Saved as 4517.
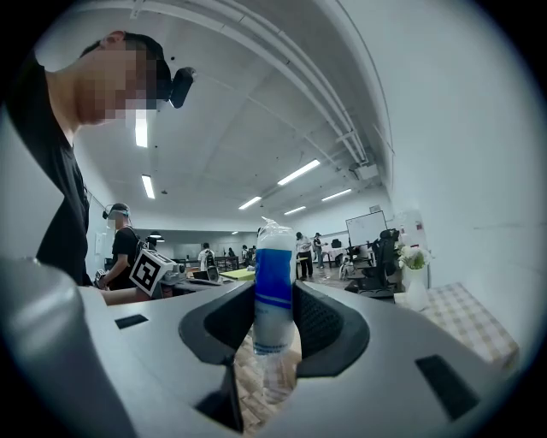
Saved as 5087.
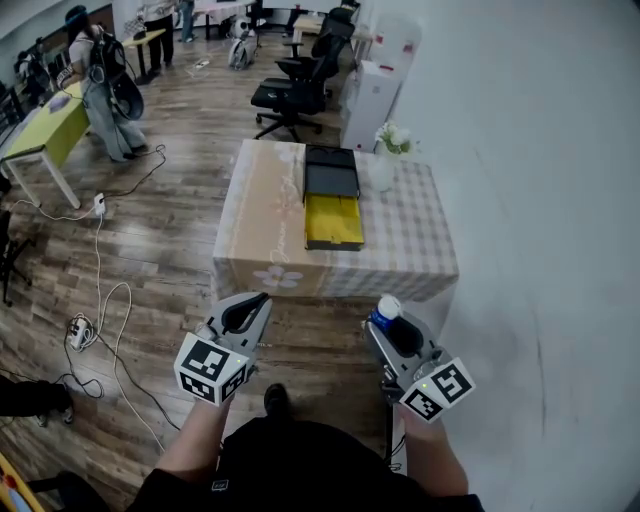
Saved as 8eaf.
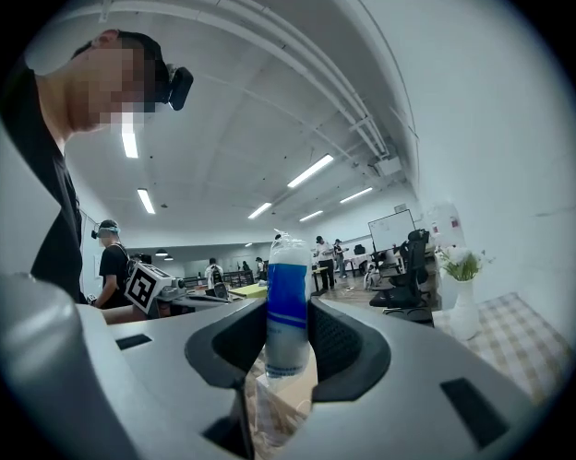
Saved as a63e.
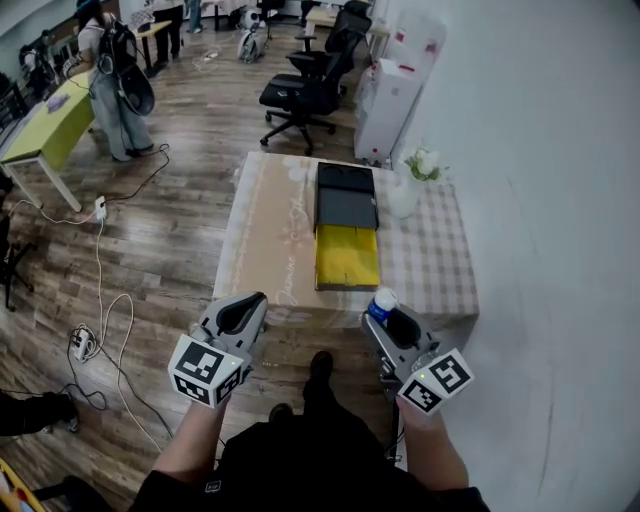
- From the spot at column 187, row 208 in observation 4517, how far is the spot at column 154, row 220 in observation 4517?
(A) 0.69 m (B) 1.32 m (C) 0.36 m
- B
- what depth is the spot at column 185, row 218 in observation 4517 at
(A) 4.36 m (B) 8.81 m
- A
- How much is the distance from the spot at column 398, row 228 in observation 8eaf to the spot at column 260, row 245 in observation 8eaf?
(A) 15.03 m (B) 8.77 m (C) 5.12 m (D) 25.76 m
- C
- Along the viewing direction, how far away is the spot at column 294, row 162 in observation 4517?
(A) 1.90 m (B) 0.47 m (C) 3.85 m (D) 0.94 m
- C
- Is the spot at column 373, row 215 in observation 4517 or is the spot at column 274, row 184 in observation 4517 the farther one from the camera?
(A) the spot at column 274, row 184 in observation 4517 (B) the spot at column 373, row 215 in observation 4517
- A
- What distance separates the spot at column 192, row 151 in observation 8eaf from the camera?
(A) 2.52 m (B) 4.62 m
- A
